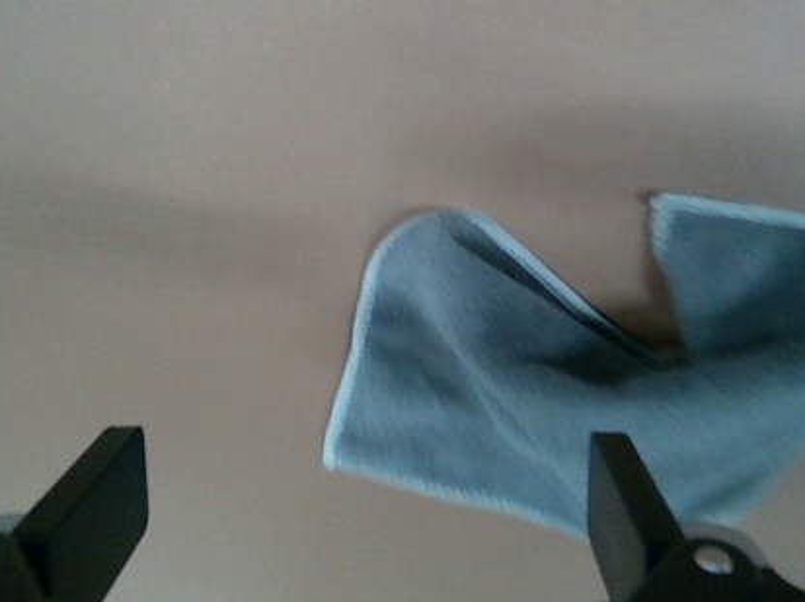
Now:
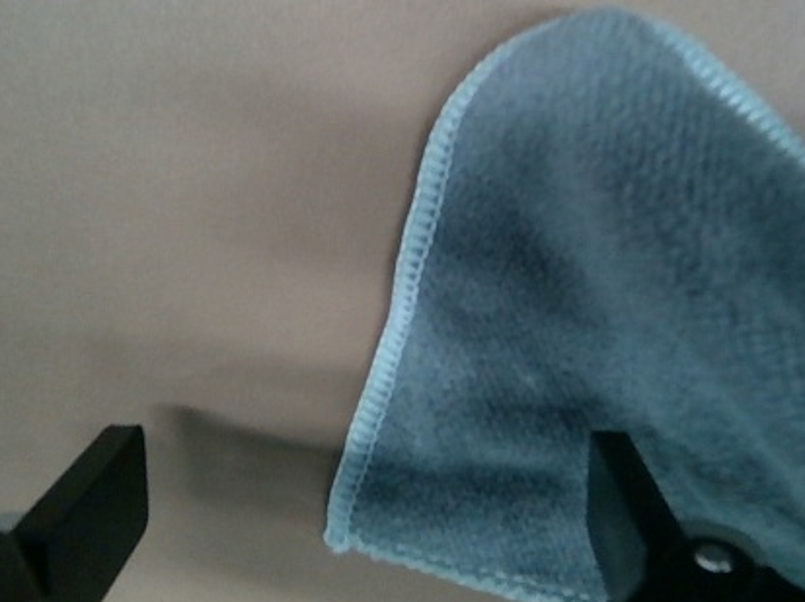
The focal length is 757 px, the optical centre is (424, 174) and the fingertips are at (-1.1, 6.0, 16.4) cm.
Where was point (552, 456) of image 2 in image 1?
[433, 418]
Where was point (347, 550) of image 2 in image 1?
[334, 468]
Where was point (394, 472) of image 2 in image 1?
[356, 428]
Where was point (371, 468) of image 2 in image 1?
[345, 427]
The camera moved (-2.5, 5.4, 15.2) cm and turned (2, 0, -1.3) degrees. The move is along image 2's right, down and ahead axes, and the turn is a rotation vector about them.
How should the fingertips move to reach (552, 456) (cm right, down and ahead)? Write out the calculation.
In image 1: (433, 418)
Lens distortion: small
Corrected for the turn = (433, 418) rotated by (-2, 0, 1.3) degrees = (427, 448)
Shift in x = 427 - 552 = -125 px
Pixels from centre = 427 - 424 = 3 px
Depth = (focal length * move right - pixels from centre * move ahead) / shift = (757 * (-2.5) - 3 * 15.2) / (-125) = (-1892.5 - 45.6) / (-125) = -1938.1 / (-125) = 15.5 cm
Right of the camera = (x - centre x) * depth / focal length = (552 - 424) * 15.5 / 757 = 2.6 cm
Down from the camera = (y - centre y) * depth / focal length = (456 - 174) * 15.5 / 757 = 5.8 cm
Offset = (right, down, depth) - fingertips = (2.6, 5.8, 15.5) - (-1.1, 6.0, 16.4) = (3.7, -0.2, -0.9) cm
Between the fingers? maybe
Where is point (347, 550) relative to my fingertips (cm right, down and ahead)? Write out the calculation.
In image 1: (334, 468)
Lens distortion: small
Corrected for the turn = (334, 468) rotated by (-2, 0, 1.3) degrees = (326, 497)
Shift in y = 497 - 550 = -53 px
Pixels from centre = 497 - 174 = 323 px
Depth = (focal length * move down - pixels from centre * move ahead) / shift = (757 * 5.4 - 323 * 15.2) / (-53) = (4087.8 - 4909.6) / (-53) = -821.8 / (-53) = 15.5 cm
Right of the camera = (x - centre x) * depth / focal length = (347 - 424) * 15.5 / 757 = -1.6 cm
Down from the camera = (y - centre y) * depth / focal length = (550 - 174) * 15.5 / 757 = 7.7 cm
Offset = (right, down, depth) - fingertips = (-1.6, 7.7, 15.5) - (-1.1, 6.0, 16.4) = (-0.5, 1.7, -0.9) cm
Between the fingers? maybe
